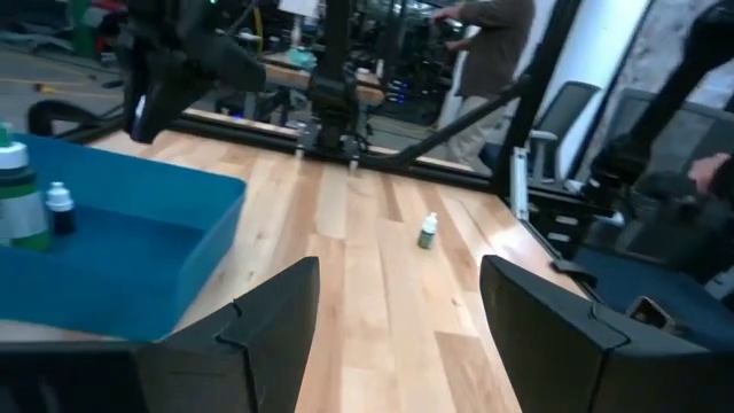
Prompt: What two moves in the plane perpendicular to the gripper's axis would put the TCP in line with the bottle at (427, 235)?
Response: Shift 6.5 centimeters to the right and 14.6 centimeters down.

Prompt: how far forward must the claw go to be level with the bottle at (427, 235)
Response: Around 35.9 centimeters forward.

